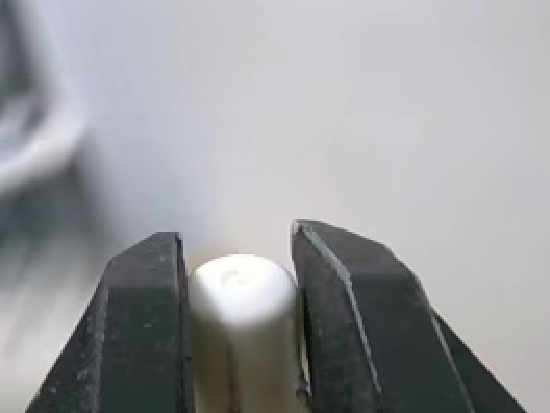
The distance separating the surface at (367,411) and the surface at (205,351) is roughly 3 centimeters.
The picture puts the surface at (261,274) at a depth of 10 centimeters.
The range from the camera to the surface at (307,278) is 10 centimeters.
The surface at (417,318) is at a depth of 8 centimeters.
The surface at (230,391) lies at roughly 9 centimeters from the camera.
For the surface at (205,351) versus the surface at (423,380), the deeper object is the surface at (205,351).
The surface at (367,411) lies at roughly 7 centimeters from the camera.
